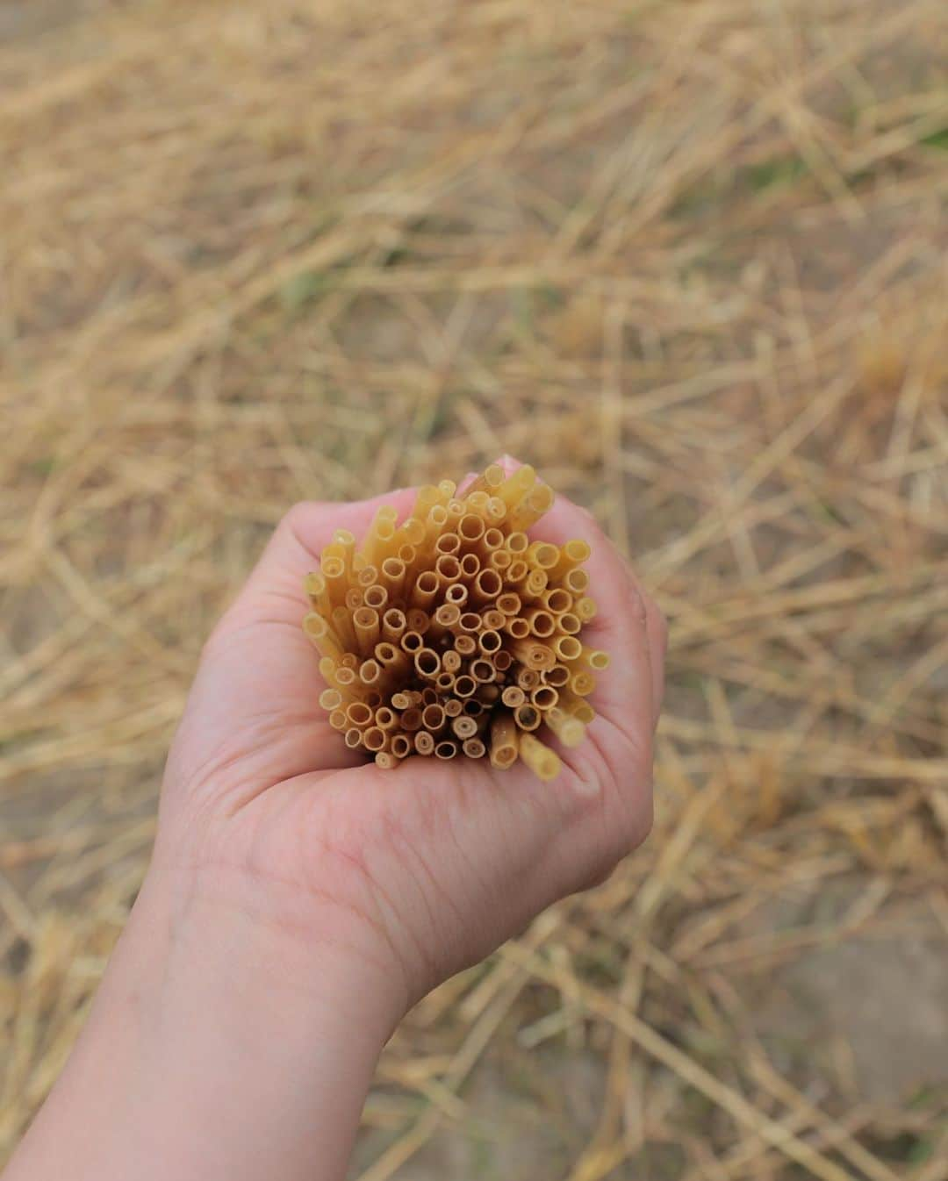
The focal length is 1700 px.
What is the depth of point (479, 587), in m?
0.274
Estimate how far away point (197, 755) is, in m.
0.300
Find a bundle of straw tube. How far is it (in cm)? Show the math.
Position in the image: (456, 630)
Edges: (319, 698), (589, 554)
Size in pixels = sqrt((589 - 319)^2 + (698 - 554)^2) = 306 px
Real size: about 5.0 cm
Depth = focal length * real size / size in pixels = 1700 * 5.0 / 306 = 27.8 cm
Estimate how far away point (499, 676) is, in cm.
27.8
